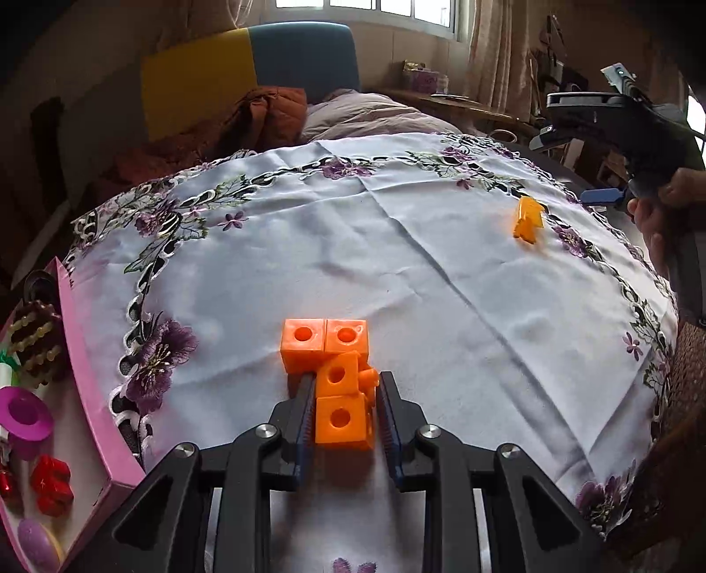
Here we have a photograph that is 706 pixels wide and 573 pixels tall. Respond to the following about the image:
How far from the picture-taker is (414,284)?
17.4 centimetres

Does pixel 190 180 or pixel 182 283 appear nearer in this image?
pixel 182 283

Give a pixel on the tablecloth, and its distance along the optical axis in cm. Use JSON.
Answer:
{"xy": [396, 264], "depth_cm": 18.7}

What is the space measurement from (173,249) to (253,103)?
51.7 cm

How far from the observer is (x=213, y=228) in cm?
21.4

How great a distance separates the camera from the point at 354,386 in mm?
101

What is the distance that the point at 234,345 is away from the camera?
5.48 inches

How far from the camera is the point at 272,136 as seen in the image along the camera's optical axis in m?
0.50

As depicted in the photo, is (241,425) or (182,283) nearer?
(241,425)

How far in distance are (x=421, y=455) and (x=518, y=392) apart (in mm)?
88

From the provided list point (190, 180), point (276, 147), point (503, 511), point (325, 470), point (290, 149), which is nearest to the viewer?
point (503, 511)

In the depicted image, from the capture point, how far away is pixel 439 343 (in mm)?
144

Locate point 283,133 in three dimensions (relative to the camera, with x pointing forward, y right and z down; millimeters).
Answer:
(505, -141, -390)

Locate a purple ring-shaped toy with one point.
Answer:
(24, 417)

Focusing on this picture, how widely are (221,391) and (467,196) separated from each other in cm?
29.9

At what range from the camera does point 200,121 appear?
0.57 meters

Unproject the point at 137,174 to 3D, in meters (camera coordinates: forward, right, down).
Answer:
(0.442, -0.500, -0.317)

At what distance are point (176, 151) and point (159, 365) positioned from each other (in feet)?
2.14

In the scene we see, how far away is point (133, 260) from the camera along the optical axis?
19.9 cm
